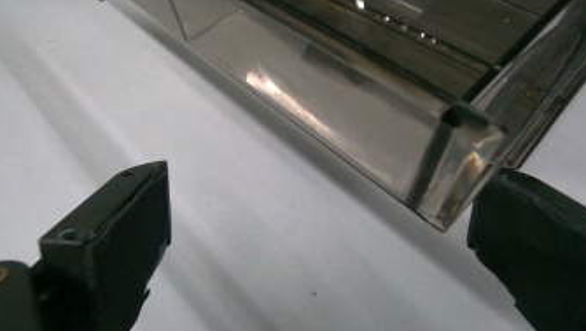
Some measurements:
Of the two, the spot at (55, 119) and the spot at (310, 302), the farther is the spot at (55, 119).
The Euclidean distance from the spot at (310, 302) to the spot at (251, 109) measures 8.9 cm.
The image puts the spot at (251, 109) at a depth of 17.5 cm.
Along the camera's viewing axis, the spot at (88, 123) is 17.6 cm out.
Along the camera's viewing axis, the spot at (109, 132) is 17.3 cm out.
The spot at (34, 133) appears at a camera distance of 17.5 cm.
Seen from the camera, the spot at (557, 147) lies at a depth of 15.9 cm.
